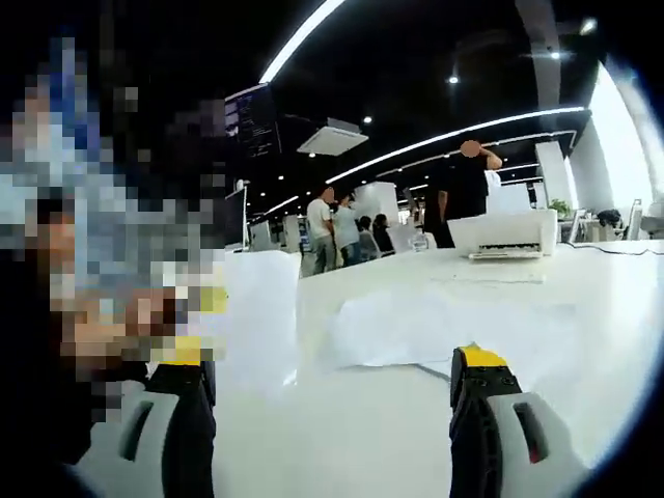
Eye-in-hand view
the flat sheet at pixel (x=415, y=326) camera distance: 0.28 meters
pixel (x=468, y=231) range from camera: 0.66 meters
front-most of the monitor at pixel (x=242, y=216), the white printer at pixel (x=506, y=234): the white printer
